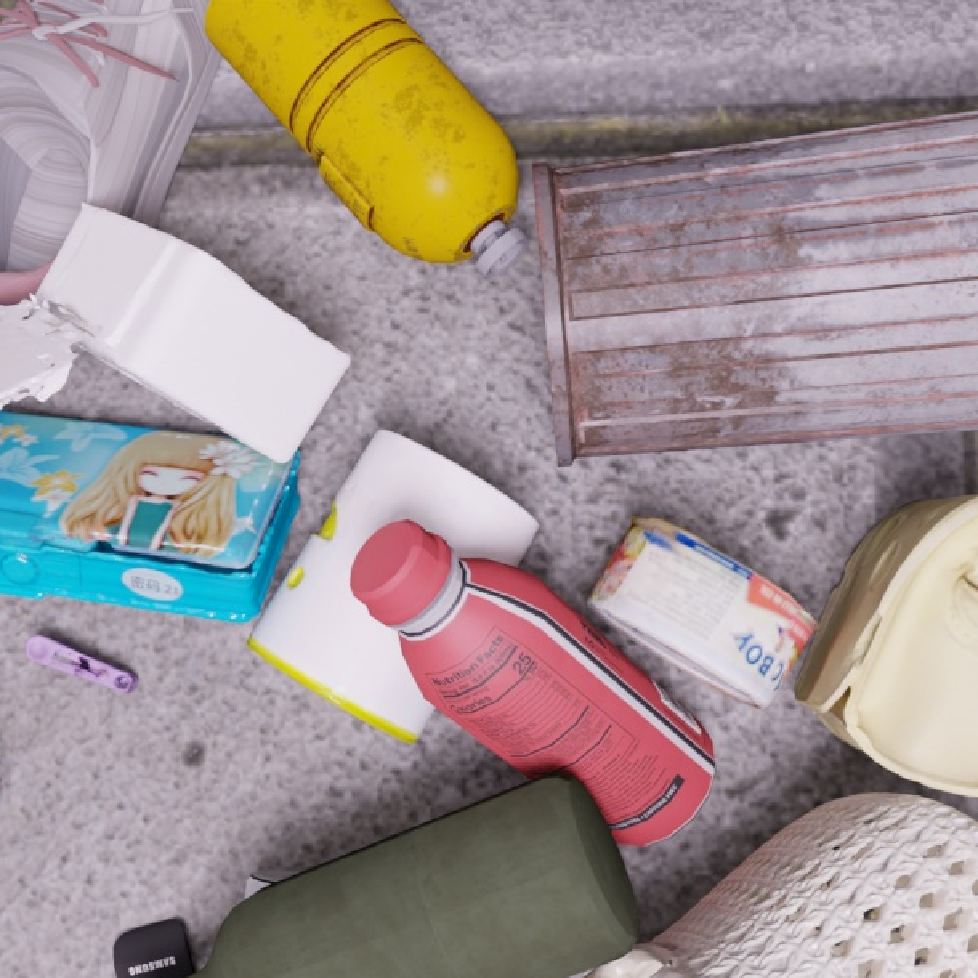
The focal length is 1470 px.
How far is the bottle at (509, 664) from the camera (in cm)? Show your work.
Edge pixels: (368, 537), (693, 816)
Physical span ~ 16.5 cm
Apparent span = sqrt((693 - 368)**2 + (816 - 537)**2) = 428 px
Distance from the camera = focal length * physical span / apparent span = 1470 * 16.5 / 428 = 56.7 cm
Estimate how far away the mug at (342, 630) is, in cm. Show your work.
Edge pixels: (468, 471), (325, 700)
Physical span ~ 11.3 cm
Apparent span = sqrt((468 - 325)**2 + (700 - 471)**2) = 270 px
Distance from the camera = focal length * physical span / apparent span = 1470 * 11.3 / 270 = 61.5 cm
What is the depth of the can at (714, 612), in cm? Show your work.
Edge pixels: (611, 556), (794, 665)
Physical span ~ 8.6 cm
Apparent span = sqrt((794 - 611)**2 + (665 - 556)**2) = 213 px
Distance from the camera = focal length * physical span / apparent span = 1470 * 8.6 / 213 = 59.4 cm
